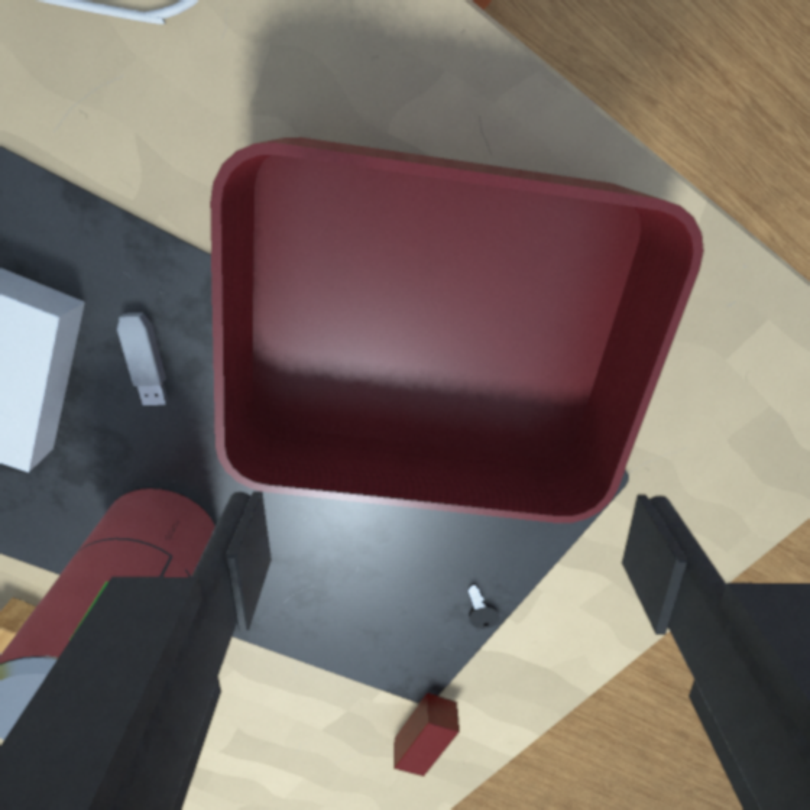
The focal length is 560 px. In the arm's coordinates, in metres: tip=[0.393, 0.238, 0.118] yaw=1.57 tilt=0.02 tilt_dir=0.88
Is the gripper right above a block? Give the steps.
Block: at (33, 366)
Where the gripper would land: (425, 325)
Offset right in the image ≈ -0.186 m
Offset up in the image ≈ -0.013 m
Image right, in the arm's axes = (cos(yaw), sin(yaw)) = (cos(1.57), sin(1.57)) = (0.001, 1.000)
Image up, in the arm's axes = (-sin(yaw), cos(yaw)) = (-1.000, 0.001)
Move = offset right × image right + offset up × image up = -0.186 × (0.001, 1.000) + (-0.013) × (-1.000, 0.001) = (0.013, -0.186) m
New position = tip + move = (0.393, 0.238) + (0.013, -0.186) = (0.406, 0.052) m
Distance to move = √(0.013² + (-0.186)²) = 0.186 m
Lined up (within 0.02 m)? 0.186 ≥ 0.02, so no
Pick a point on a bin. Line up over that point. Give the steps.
Bin: at (437, 327)
Where the gripper would land: (425, 325)
Offset right in the image ≈ 0.006 m
Offset up in the image ≈ -0.001 m
Image right, in the arm's axes = (cos(yaw), sin(yaw)) = (cos(1.57), sin(1.57)) = (0.001, 1.000)
Image up, in the arm's axes = (-sin(yaw), cos(yaw)) = (-1.000, 0.001)
Move = offset right × image right + offset up × image up = 0.006 × (0.001, 1.000) + (-0.001) × (-1.000, 0.001) = (0.001, 0.006) m
New position = tip + move = (0.393, 0.238) + (0.001, 0.006) = (0.394, 0.244) m
Distance to move = √(0.001² + 0.006²) = 0.006 m
Already lined up (within 0.02 m)? 0.006 < 0.02, so yes
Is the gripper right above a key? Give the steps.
Key: at (482, 611)
Where the gripper would land: (425, 325)
Offset right in the image ≈ 0.042 m
Offset up in the image ≈ -0.197 m
Image right, in the arm's axes = (cos(yaw), sin(yaw)) = (cos(1.57), sin(1.57)) = (0.001, 1.000)
Image up, in the arm's axes = (-sin(yaw), cos(yaw)) = (-1.000, 0.001)
Move = offset right × image right + offset up × image up = 0.042 × (0.001, 1.000) + (-0.197) × (-1.000, 0.001) = (0.197, 0.042) m
New position = tip + move = (0.393, 0.238) + (0.197, 0.042) = (0.590, 0.280) m
Distance to move = √(0.197² + 0.042²) = 0.201 m
Lined up (within 0.02 m)? 0.201 ≥ 0.02, so no
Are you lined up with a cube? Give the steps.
Cube: at (13, 619)
Where the gripper would land: (425, 325)
Offset right in the image ≈ -0.259 m
Offset up in the image ≈ -0.193 m
Image right, in the arm's axes = (cos(yaw), sin(yaw)) = (cos(1.57), sin(1.57)) = (0.001, 1.000)
Image up, in the arm's axes = (-sin(yaw), cos(yaw)) = (-1.000, 0.001)
Move = offset right × image right + offset up × image up = -0.259 × (0.001, 1.000) + (-0.193) × (-1.000, 0.001) = (0.193, -0.259) m
New position = tip + move = (0.393, 0.238) + (0.193, -0.259) = (0.586, -0.021) m
Distance to move = √(0.193² + (-0.259)²) = 0.323 m
Lined up (within 0.02 m)? 0.323 ≥ 0.02, so no
